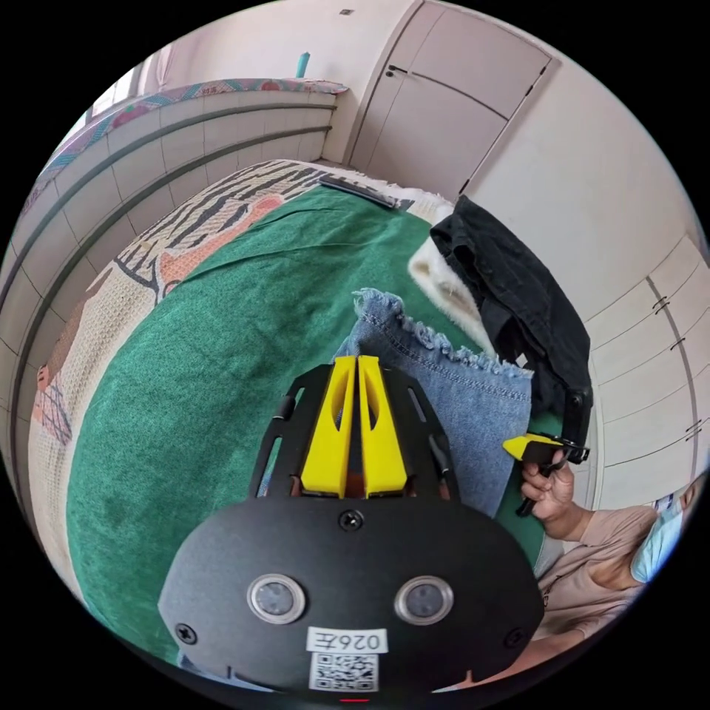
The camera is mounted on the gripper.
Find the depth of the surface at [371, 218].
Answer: approx. 0.350 metres
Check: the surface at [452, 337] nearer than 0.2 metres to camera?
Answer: no
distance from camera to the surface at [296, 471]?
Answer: approx. 0.064 metres
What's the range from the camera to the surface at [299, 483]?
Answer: approx. 0.062 metres
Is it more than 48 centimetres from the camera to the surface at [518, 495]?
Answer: no
